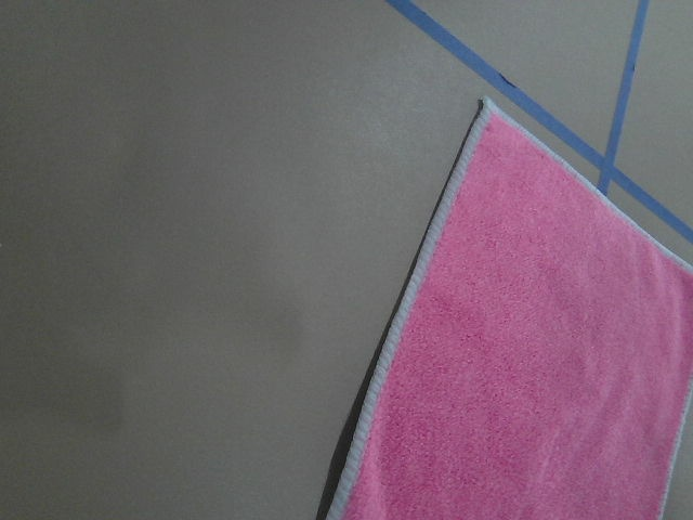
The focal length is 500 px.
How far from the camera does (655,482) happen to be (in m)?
0.33

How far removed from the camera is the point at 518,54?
0.30 meters

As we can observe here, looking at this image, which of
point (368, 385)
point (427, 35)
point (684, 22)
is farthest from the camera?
point (684, 22)

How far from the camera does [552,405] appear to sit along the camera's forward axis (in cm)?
29.4

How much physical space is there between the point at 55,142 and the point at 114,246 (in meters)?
0.04

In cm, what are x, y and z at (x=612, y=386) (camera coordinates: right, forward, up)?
(16.8, 31.7, -7.8)

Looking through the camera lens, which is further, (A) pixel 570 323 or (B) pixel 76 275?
(A) pixel 570 323

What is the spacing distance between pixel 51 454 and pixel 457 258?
0.20 metres

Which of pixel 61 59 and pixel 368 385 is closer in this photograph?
pixel 61 59

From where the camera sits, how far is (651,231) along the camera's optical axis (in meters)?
0.35

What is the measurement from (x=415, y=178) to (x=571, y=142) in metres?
0.12

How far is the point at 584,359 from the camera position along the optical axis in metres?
0.31

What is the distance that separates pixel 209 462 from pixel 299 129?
151 mm

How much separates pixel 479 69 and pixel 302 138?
4.72 inches

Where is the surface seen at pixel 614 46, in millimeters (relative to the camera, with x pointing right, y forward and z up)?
(183, 343, 148)

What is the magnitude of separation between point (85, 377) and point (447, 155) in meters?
0.20

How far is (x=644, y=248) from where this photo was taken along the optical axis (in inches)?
13.38

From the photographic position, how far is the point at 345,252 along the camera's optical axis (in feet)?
0.80

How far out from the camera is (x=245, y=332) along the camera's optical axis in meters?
0.22

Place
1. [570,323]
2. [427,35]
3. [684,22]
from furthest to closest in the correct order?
1. [684,22]
2. [570,323]
3. [427,35]

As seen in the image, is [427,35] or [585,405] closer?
[427,35]

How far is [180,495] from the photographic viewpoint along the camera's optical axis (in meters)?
0.20

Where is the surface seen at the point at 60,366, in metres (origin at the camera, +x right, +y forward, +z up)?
(-0.107, 0.186, -0.039)
